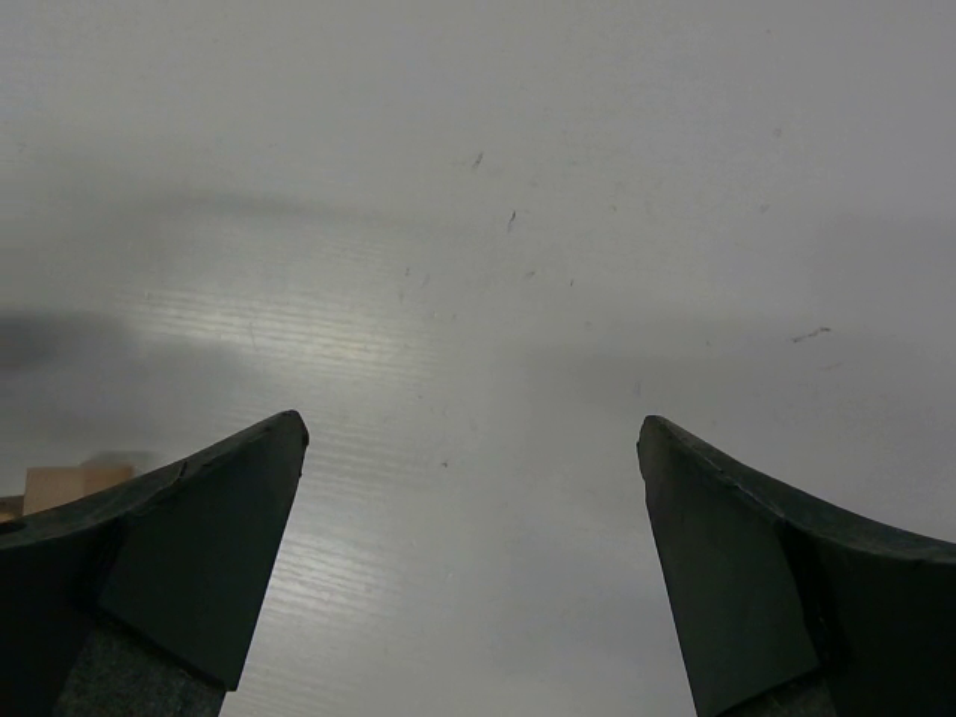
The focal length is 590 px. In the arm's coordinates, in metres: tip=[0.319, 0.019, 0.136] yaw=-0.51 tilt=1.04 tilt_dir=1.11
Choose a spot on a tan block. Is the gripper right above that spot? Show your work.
Tan block: at (51, 486)
Going straight down, the gripper lands at: (508, 440)
Gap right in the picture ≈ -0.202 m
Gap up in the picture ≈ -0.021 m
Picture right, in the arm's axes = (cos(yaw), sin(yaw)) = (cos(-0.51), sin(-0.51)) = (0.873, -0.488)
Picture up, in the arm's axes = (-sin(yaw), cos(yaw)) = (0.488, 0.873)
Move = gap right × picture right + gap up × picture up = -0.202 × (0.873, -0.488) + (-0.021) × (0.488, 0.873) = (-0.187, 0.080) m
New position = tip + move = (0.319, 0.019) + (-0.187, 0.080) = (0.132, 0.099) m
Distance to move = √((-0.187)² + 0.080²) = 0.203 m
Lined up (within 0.02 m)? 0.203 ≥ 0.02, so no
